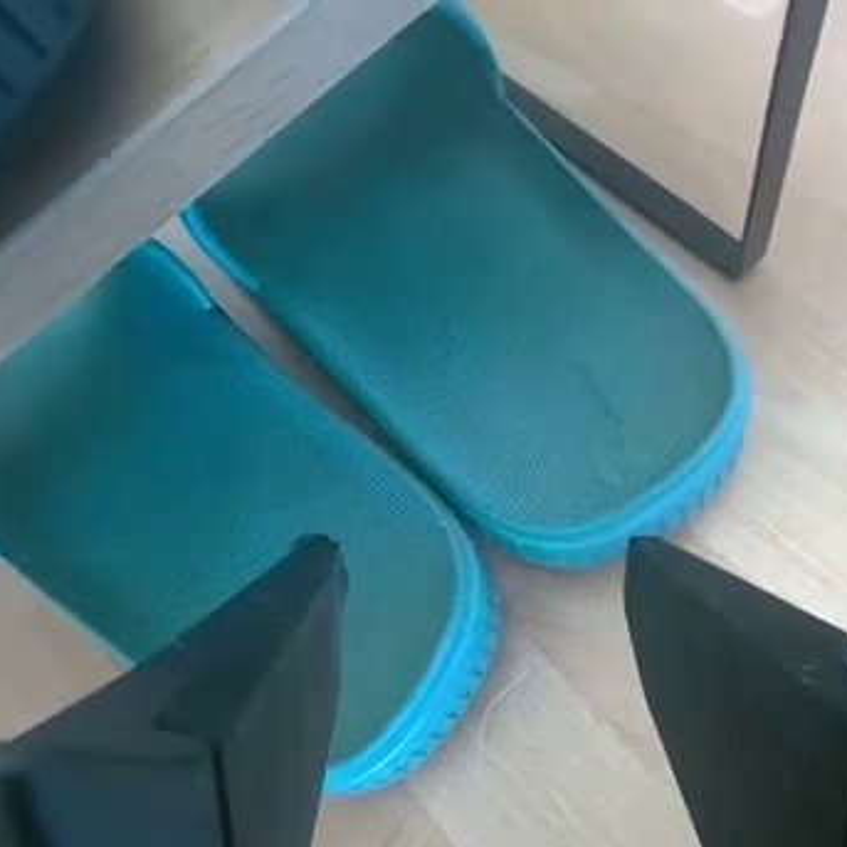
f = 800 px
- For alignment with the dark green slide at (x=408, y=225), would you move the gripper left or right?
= left
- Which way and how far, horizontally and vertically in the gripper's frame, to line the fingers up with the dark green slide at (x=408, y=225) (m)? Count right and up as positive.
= -0.017, 0.034
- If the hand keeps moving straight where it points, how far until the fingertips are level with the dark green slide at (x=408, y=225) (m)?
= 0.145
